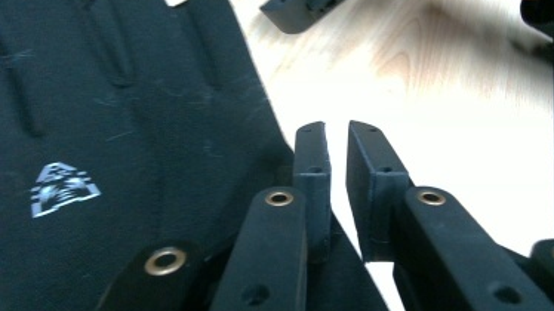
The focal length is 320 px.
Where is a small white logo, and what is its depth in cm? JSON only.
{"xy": [65, 187], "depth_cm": 11.0}
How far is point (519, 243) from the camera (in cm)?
16.8
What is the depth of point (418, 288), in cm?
6.7
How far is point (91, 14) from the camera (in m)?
0.150
